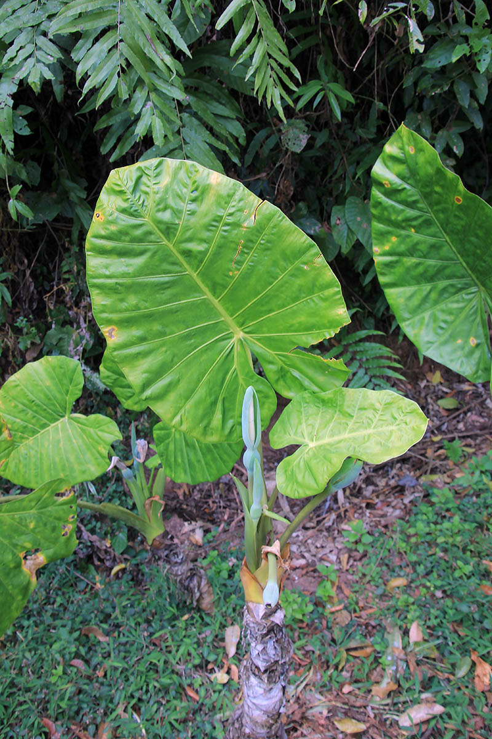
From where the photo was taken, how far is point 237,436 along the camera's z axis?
1.09 metres

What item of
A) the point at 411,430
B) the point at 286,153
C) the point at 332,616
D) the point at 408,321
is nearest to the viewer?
the point at 411,430

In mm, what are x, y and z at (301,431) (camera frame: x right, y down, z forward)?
(124, 139, 1030)

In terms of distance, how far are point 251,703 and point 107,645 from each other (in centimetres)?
60

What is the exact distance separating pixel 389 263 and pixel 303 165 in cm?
125

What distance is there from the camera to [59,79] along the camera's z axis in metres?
1.56

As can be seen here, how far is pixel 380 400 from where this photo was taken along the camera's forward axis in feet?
3.20

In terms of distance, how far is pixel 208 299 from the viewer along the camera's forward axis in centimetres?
100

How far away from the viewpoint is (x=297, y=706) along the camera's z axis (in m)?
1.40

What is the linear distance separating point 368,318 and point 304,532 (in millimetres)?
1102

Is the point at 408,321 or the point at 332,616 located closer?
the point at 408,321

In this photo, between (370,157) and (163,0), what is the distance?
103 cm

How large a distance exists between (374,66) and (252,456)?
1713mm

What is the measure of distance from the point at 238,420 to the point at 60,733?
3.53 feet

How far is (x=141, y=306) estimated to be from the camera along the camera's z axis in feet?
3.05

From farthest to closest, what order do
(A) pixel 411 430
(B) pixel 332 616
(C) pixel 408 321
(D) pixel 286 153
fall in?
(D) pixel 286 153 > (B) pixel 332 616 > (C) pixel 408 321 > (A) pixel 411 430

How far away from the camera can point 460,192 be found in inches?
37.6

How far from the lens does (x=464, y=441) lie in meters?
2.26

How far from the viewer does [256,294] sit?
3.29ft

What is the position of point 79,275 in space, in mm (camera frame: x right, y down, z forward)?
(-773, -434, 2117)

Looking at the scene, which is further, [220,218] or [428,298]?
[428,298]

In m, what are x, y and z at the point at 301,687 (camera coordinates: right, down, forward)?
(0.17, 1.00, 1.44)
